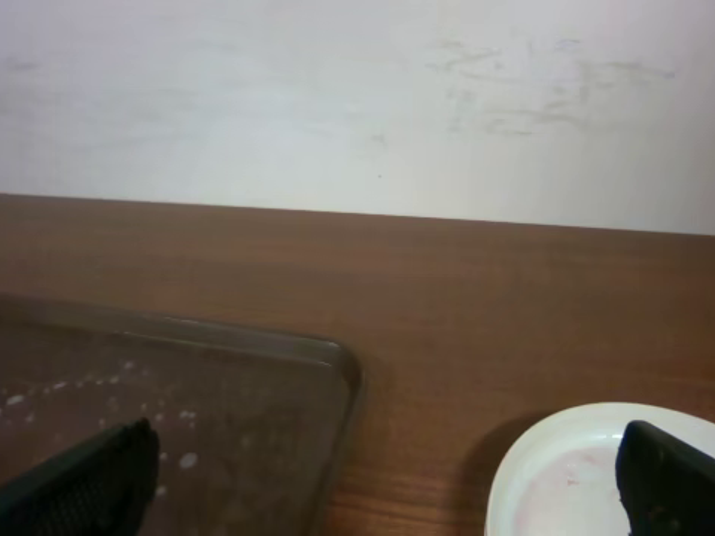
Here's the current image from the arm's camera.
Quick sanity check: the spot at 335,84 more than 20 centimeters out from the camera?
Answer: Yes
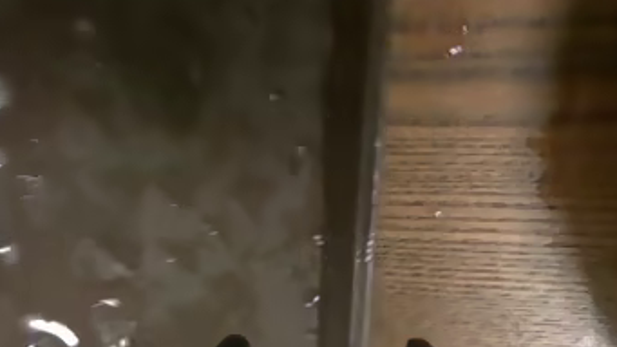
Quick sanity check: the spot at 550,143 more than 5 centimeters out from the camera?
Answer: Yes
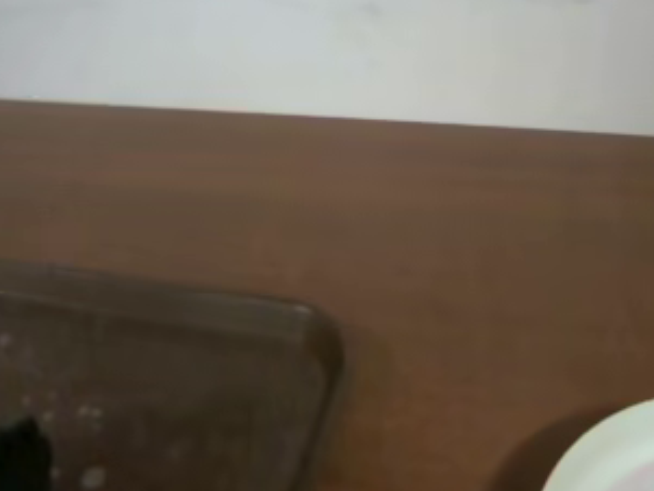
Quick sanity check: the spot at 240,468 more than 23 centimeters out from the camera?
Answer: Yes
